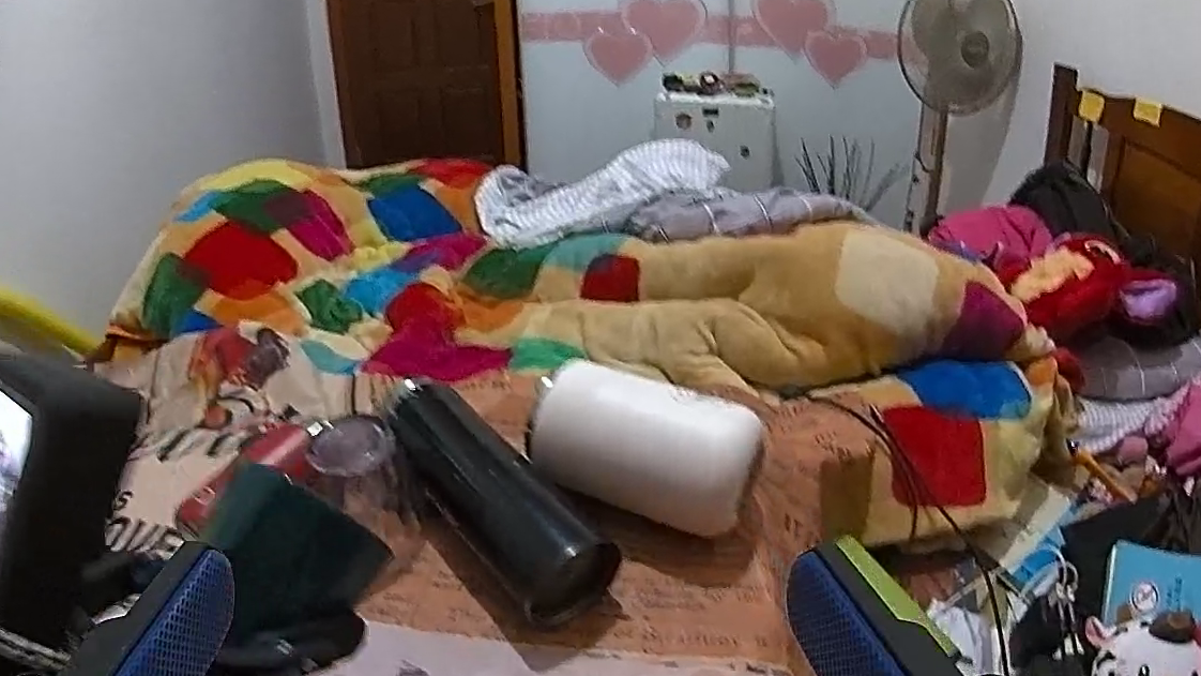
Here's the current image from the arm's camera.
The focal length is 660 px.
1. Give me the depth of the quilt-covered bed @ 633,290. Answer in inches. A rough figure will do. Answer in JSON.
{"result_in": 33}
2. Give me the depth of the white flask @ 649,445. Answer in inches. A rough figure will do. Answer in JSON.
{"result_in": 15}
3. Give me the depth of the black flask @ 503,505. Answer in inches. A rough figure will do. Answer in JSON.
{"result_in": 14}
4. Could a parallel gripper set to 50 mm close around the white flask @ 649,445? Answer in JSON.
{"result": false}
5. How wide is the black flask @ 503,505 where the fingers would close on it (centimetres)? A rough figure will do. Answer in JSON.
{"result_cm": 6}
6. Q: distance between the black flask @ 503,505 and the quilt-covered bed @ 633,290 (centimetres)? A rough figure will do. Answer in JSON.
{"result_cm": 54}
